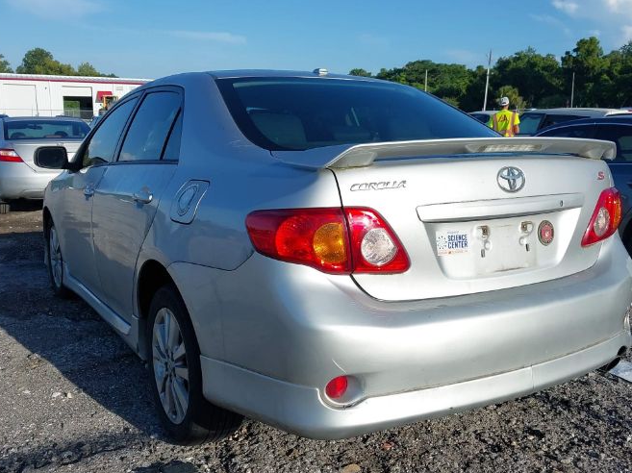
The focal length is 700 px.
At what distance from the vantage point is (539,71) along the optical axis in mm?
78015

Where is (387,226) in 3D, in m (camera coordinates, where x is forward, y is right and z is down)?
(2.31, 0.24, -0.03)

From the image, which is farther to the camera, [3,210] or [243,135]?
[3,210]

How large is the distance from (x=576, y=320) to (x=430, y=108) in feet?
4.97

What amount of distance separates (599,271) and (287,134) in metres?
1.41

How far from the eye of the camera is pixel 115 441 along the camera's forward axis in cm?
311

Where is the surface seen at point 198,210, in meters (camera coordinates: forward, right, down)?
(2.72, -0.45, -0.10)

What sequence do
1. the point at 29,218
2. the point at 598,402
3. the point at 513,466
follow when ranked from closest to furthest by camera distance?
the point at 513,466 → the point at 598,402 → the point at 29,218

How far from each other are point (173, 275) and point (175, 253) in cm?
9

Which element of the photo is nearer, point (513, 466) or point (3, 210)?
point (513, 466)

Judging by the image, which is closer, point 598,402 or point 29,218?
point 598,402

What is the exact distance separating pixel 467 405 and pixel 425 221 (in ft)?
2.15

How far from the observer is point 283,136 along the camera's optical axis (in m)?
2.88

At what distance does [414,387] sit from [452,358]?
164 mm

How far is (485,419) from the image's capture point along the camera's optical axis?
3233 mm

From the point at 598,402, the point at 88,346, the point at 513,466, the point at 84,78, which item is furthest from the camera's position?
the point at 84,78

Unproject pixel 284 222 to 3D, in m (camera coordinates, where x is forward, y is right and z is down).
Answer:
(2.30, -0.10, -0.05)

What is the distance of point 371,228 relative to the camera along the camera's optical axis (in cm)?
229

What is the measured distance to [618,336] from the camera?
2.86 meters

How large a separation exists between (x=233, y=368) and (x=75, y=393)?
1.55 metres

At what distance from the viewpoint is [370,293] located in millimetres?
2296

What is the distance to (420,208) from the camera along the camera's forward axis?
7.70 feet

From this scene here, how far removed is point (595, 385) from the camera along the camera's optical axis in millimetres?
3594
